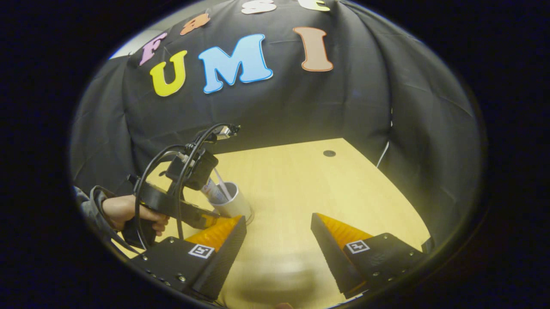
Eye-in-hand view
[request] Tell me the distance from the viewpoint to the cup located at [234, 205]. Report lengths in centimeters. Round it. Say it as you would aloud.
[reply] Twenty-six centimetres.
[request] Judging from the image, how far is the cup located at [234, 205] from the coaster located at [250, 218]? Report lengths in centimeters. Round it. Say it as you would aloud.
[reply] Eight centimetres.
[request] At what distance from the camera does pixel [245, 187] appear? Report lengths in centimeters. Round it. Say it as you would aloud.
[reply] Forty-three centimetres.
